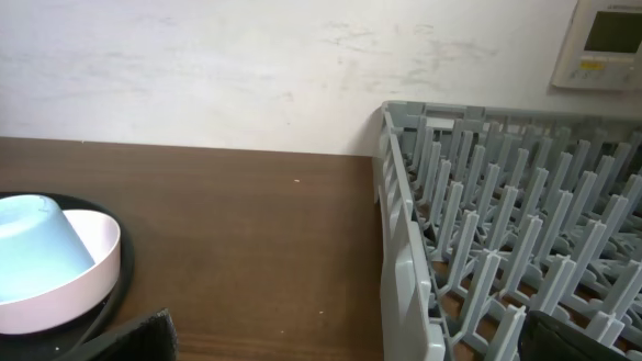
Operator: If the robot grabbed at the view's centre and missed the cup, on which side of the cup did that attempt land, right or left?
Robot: right
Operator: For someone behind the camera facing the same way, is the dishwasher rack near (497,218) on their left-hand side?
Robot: no
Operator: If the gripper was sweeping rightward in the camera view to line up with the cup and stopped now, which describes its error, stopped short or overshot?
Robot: overshot
